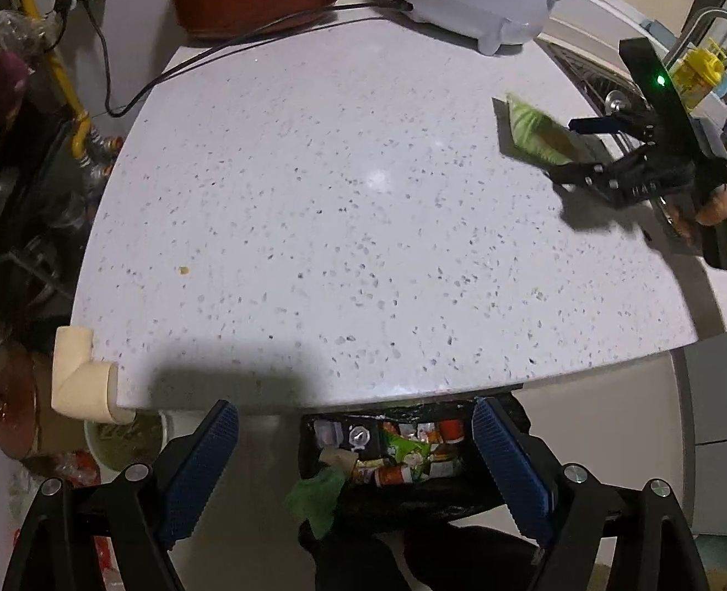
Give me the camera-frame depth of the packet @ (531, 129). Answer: Roughly 25.1 cm from the viewpoint.
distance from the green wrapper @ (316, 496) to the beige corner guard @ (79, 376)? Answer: It comes to 45.4 cm.
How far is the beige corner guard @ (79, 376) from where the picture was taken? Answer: Maybe 14.1 cm.
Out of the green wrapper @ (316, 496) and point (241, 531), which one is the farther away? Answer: Point (241, 531) is the farther one.
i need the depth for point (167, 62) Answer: I'd say 44.7 cm.
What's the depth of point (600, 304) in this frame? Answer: Somewhere near 20.2 cm.
